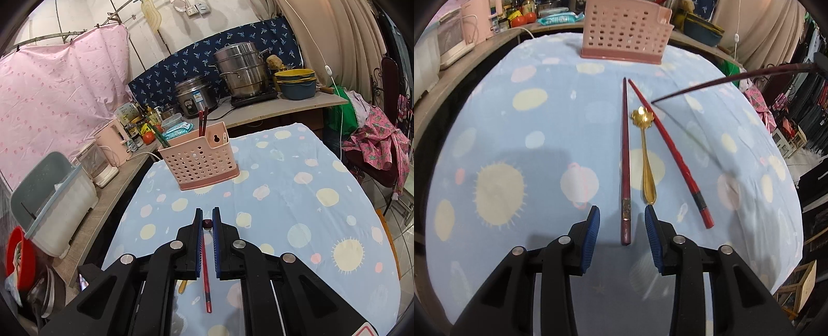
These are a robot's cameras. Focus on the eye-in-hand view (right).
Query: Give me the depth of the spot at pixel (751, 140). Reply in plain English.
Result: Maybe 23.1 cm.
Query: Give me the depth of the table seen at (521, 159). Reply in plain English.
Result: Maybe 14.2 cm.
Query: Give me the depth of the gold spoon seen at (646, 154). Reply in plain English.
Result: Maybe 17.0 cm.
